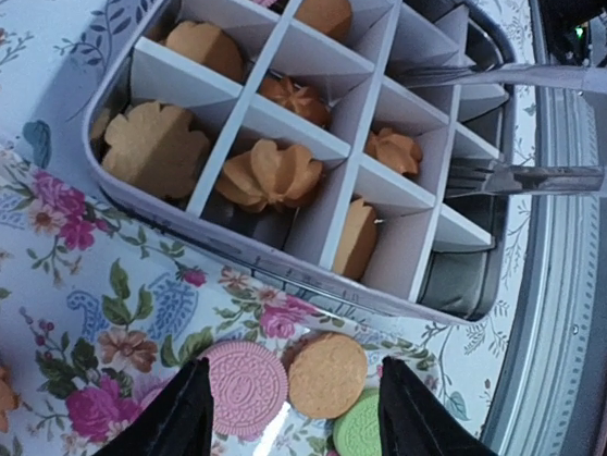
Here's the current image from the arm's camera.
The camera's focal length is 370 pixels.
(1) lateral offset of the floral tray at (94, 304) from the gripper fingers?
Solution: 8.3 centimeters to the left.
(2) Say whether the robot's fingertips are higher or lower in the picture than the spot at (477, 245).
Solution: Lower.
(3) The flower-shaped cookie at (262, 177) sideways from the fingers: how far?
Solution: 1.2 centimeters to the left.
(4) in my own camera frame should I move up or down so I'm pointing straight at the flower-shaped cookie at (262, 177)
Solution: Up.
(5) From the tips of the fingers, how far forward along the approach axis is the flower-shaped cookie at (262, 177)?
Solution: Approximately 5.8 centimeters.
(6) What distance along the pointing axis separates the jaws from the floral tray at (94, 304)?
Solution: Approximately 3.7 centimeters.
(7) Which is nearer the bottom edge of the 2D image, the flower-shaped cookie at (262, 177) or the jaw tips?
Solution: The jaw tips.
